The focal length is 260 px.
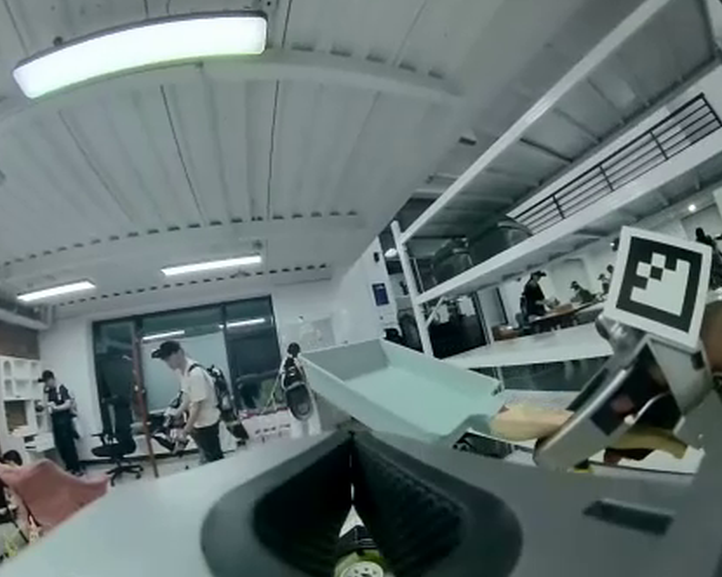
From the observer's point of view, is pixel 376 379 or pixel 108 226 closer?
pixel 376 379

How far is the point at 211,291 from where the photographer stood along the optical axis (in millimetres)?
4249

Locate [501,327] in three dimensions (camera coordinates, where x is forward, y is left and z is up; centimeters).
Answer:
(618.5, -354.3, -94.8)

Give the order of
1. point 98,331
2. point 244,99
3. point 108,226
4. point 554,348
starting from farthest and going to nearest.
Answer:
1. point 98,331
2. point 108,226
3. point 244,99
4. point 554,348

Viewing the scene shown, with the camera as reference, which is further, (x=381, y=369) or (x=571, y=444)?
(x=381, y=369)

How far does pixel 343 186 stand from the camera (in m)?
2.755

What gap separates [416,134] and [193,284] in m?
4.191

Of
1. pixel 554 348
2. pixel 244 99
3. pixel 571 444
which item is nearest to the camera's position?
pixel 571 444

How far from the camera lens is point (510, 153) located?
1.034 meters

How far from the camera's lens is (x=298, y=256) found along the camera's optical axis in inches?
164.01

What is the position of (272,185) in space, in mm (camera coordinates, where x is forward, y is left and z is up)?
(2398, 849, 1018)

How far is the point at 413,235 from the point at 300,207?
1695mm

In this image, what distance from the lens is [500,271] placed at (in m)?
1.280

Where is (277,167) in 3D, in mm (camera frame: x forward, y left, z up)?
(2190, 733, 1094)

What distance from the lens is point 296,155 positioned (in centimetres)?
212.2

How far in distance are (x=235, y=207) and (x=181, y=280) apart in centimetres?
225.6

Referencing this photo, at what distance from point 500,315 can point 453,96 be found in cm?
618.0

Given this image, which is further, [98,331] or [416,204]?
[416,204]

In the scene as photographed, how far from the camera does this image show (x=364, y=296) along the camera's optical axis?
497.8 cm

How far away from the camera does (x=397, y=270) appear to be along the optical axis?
551.0 cm

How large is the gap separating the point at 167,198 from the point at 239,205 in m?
0.718

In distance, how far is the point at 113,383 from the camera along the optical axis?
10.816 feet

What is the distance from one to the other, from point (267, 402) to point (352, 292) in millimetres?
2506
